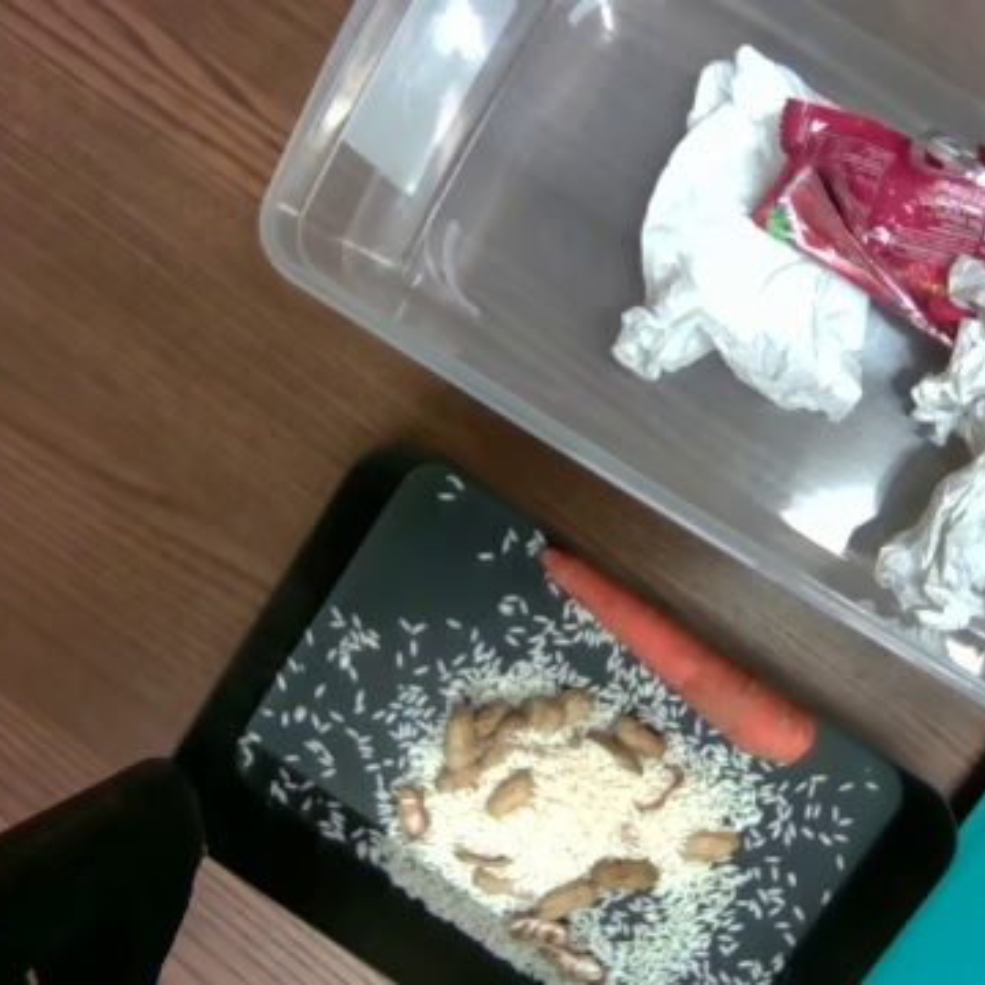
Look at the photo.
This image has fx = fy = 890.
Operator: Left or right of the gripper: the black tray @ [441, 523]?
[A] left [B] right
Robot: A
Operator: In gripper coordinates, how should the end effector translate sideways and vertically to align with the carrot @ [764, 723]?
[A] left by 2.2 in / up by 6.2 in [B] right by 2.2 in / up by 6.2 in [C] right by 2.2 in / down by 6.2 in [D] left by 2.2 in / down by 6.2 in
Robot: C
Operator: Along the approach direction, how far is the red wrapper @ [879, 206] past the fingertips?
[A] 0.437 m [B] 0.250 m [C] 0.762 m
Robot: B
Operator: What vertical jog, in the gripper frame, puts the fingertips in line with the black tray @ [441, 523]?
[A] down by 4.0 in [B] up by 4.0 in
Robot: A
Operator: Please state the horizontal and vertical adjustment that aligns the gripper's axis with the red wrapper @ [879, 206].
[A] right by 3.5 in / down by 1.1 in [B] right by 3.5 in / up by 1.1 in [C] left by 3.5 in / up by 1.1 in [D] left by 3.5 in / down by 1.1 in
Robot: B
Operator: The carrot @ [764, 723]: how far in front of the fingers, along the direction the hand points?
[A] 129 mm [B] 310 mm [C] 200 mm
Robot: C
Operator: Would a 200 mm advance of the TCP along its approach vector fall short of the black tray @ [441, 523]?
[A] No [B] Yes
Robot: B
